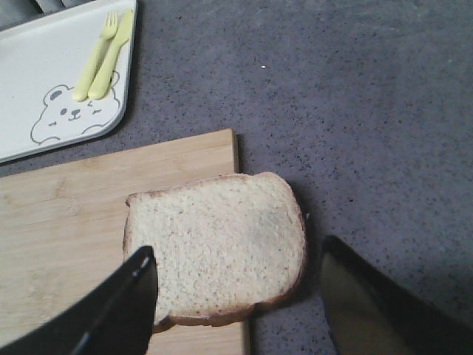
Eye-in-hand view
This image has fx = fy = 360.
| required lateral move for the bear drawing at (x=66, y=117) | left |
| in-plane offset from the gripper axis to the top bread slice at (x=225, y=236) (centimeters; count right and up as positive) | -1.0, -6.7 |
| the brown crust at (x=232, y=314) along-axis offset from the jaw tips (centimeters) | 9.0 |
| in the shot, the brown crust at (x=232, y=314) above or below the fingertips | below |
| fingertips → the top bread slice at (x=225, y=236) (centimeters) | 14.7 |
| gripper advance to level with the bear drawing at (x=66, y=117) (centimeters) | 32.4 |
